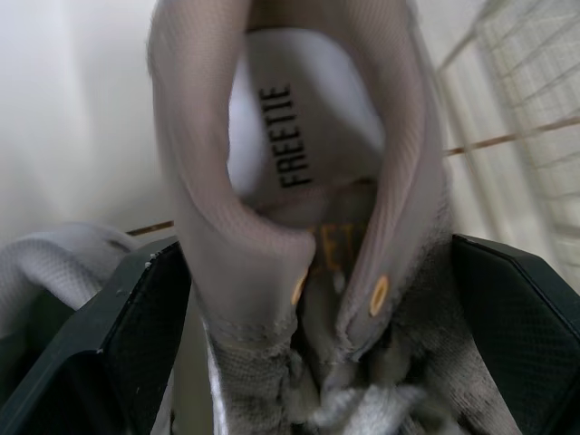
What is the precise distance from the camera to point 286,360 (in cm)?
7.9

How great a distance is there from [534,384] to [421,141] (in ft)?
0.161

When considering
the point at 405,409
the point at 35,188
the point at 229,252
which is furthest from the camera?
the point at 35,188

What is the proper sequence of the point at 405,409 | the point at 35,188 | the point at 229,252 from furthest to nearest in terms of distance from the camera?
1. the point at 35,188
2. the point at 405,409
3. the point at 229,252

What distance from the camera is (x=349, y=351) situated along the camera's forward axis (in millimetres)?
78

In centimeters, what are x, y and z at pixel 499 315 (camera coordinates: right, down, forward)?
(4.4, 2.1, 7.5)

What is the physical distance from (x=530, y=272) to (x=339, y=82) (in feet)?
0.181

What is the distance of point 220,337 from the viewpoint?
74 mm

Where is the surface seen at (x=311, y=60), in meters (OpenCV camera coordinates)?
(0.004, -0.035, 0.079)

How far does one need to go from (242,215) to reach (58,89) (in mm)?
129

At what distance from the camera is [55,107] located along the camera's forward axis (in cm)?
14.1

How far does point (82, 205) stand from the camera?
0.136 m

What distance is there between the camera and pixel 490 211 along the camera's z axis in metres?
0.162

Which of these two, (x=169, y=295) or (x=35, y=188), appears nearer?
(x=169, y=295)

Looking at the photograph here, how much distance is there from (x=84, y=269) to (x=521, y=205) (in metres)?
0.173

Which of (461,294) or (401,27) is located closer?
(401,27)

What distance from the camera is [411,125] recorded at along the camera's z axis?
2.51 inches

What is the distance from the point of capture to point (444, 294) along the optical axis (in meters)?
0.090

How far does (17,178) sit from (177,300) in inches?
3.95

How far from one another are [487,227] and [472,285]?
0.290 feet

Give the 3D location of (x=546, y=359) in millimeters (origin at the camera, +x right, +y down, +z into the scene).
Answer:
(44, 25, 62)

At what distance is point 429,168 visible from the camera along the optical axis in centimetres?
6.7
